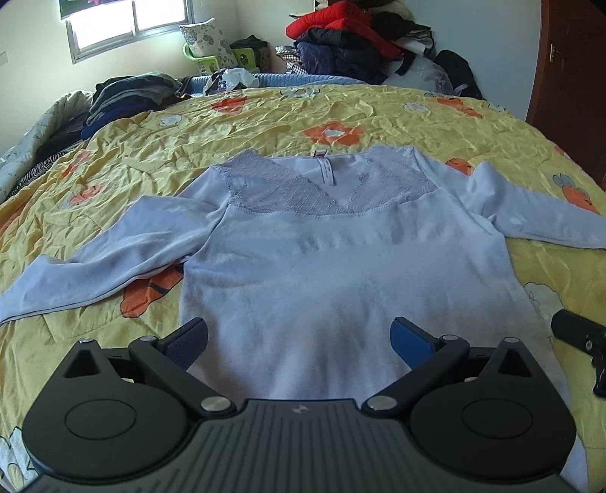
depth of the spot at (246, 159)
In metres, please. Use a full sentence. The spot at (246, 159) is at a depth of 0.352 m.
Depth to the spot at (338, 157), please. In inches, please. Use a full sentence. Seen from the camera, the spot at (338, 157) lies at a depth of 14.2 in.
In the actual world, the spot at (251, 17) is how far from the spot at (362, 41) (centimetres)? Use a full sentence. The Euclidean distance from the spot at (251, 17) to the spot at (362, 41) measures 154.7 cm.
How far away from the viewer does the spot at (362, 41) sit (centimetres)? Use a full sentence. From where the picture was taken, the spot at (362, 41) is about 120.6 cm away.
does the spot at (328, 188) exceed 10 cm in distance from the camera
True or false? true
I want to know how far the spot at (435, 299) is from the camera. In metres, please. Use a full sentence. The camera sees the spot at (435, 299) at a depth of 0.199 m.
